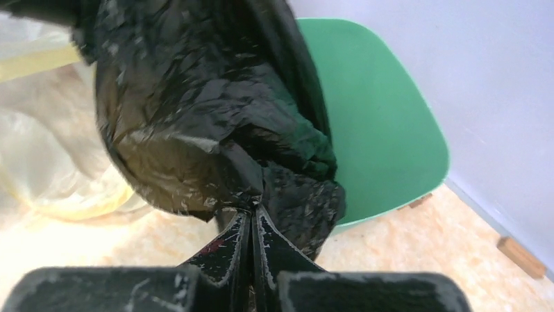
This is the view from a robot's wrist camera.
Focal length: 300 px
Work out how far the bag @ (213, 123) is from the camera's viewpoint. [centimetres] A rough figure will do.
Answer:
16
How far to go forward till I'm level with the green bin @ (389, 142)? [centimetres] A rough figure will do.
Answer:
16
Is my end effector aligned on the bag @ (213, 123) inside 1.7 cm? Reply YES or NO.
Answer:
NO
Test item: indicate whether the green bin @ (389, 142) is located left or right of the gripper.
Answer:
right
